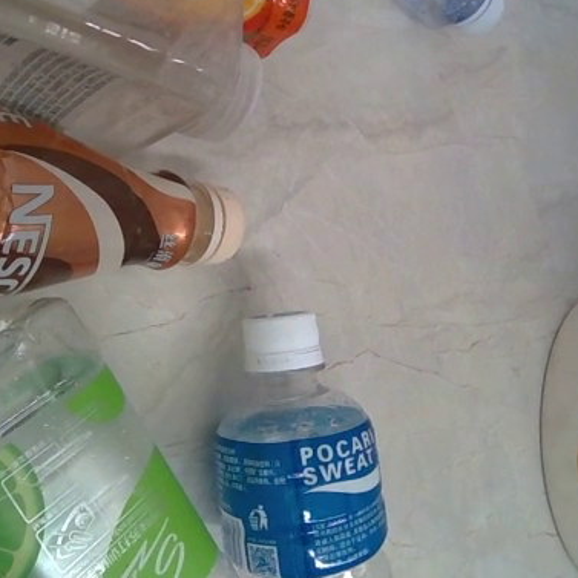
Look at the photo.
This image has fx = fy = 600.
Left/right direction to push the green-labelled bottle at 85,503 to the blue-labelled Pocari Sweat bottle at 298,488: right.
best vertical move in the frame to get away from the blue-labelled Pocari Sweat bottle at 298,488: up
